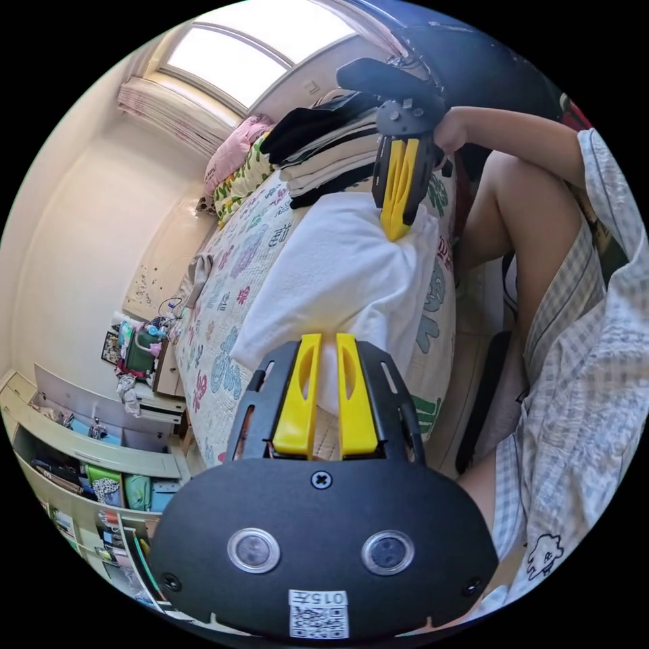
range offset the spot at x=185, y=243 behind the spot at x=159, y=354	1.1 ft.
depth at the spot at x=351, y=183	1.2 ft.
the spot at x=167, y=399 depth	5.2 ft.
